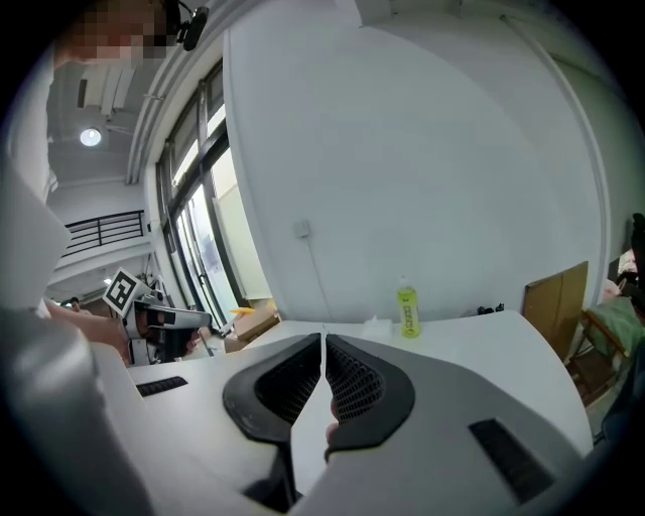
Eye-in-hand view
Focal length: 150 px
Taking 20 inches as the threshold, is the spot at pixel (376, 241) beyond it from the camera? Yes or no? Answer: yes
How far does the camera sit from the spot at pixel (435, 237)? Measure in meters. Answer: Looks like 0.548 meters.
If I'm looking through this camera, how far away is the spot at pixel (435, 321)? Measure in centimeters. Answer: That's 47.4 centimeters.
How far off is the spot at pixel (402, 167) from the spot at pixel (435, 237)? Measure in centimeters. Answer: Just about 32.1 centimeters.
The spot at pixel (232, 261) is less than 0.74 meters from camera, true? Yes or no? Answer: no
